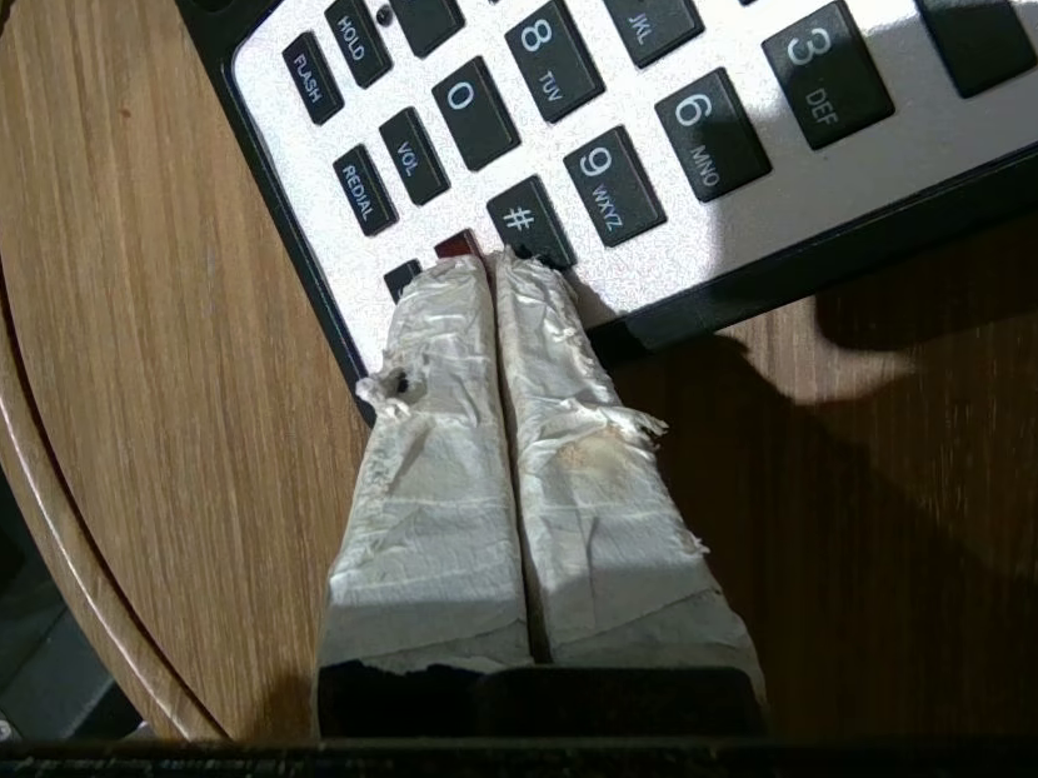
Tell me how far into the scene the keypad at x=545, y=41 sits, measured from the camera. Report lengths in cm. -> 11.4cm
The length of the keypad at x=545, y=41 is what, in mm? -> 15mm
